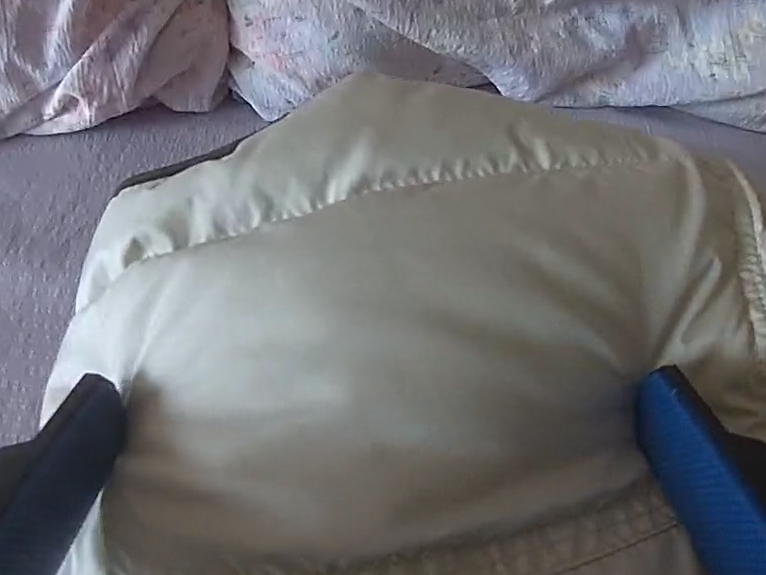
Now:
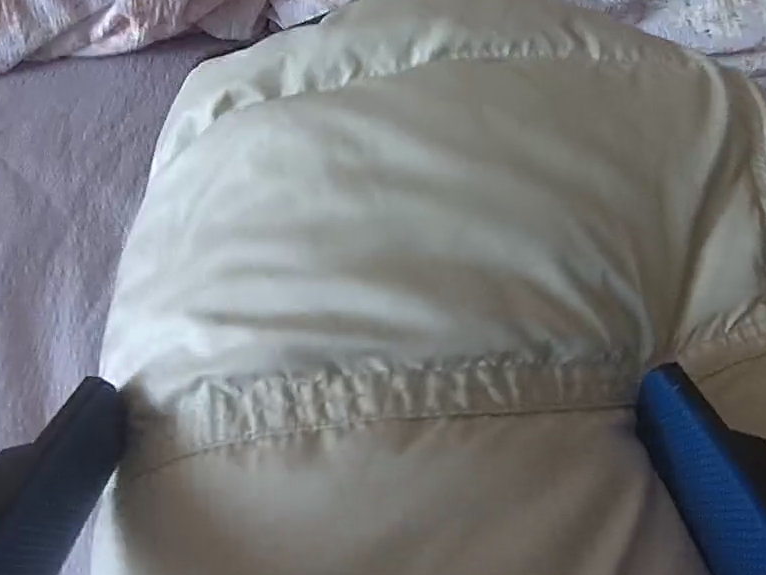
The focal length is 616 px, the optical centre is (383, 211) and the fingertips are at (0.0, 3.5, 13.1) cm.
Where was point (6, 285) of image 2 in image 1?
out of view
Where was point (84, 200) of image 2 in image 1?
[30, 304]
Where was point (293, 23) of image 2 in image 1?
[253, 93]
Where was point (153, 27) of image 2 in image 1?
[103, 105]
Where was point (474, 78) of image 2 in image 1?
[389, 217]
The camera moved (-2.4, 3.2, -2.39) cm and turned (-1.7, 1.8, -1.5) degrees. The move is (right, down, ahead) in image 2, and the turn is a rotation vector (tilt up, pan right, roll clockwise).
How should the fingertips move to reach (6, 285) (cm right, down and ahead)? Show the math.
Match in image 1: out of view, so can't triangulate
Depth by eye ≈ 20.4 cm
Right of the camera ≈ -14.5 cm
Down from the camera ≈ 2.8 cm
From the fingertips = (right, down, depth) - fingertips = (-14.5, 2.8, 20.4) - (0.0, 3.5, 13.1) = (-14.5, -0.7, 7.3) cm
Would closing now pinch that exact spot? no
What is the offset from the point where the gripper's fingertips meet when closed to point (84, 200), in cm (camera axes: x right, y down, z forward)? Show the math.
Match in image 1: (30, 304)
Lens distortion: too large to triangulate
Depth by eye ≈ 23.8 cm
Right of the camera ≈ -12.6 cm
Down from the camera ≈ -0.5 cm
From the fingertips = (right, down, depth) - fingertips = (-12.6, -0.5, 23.8) - (0.0, 3.5, 13.1) = (-12.6, -4.0, 10.7) cm
Would closing now pinch that exact spot? no
